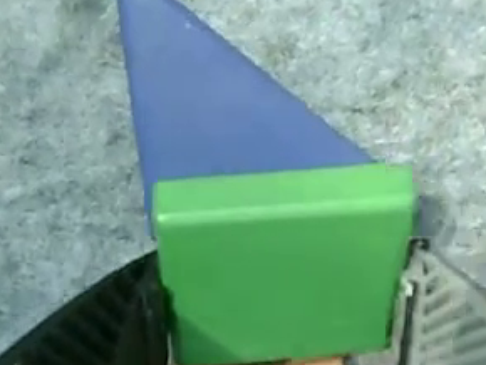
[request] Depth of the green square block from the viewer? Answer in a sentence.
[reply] From the viewpoint of this photo, the green square block is 0.119 m away.
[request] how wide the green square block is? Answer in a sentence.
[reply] Side to side, the width of the green square block is about 0.038 m.
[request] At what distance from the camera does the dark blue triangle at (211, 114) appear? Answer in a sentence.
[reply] The dark blue triangle at (211, 114) lies at roughly 0.124 m from the camera.
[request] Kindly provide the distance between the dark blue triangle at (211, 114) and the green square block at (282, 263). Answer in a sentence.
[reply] The distance from the dark blue triangle at (211, 114) to the green square block at (282, 263) is 0.027 m.
